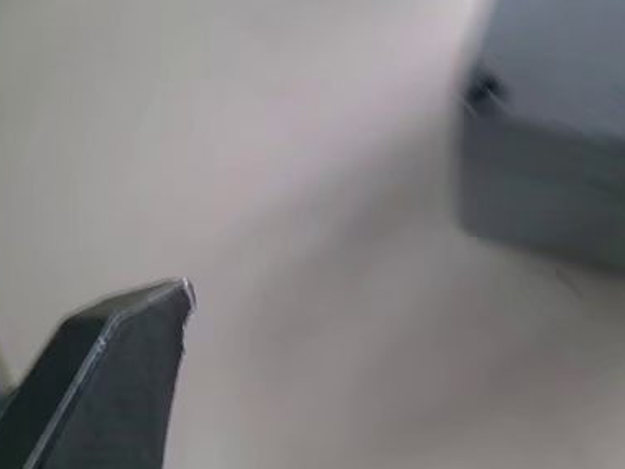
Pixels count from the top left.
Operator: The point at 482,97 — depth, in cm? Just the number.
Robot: 11.7
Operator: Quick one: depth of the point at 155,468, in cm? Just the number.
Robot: 8.6
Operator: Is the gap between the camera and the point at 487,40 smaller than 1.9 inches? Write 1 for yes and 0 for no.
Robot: 0
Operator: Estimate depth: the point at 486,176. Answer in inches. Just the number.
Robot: 5.4
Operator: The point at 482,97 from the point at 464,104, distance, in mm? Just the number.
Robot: 3
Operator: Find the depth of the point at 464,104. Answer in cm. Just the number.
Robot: 11.8
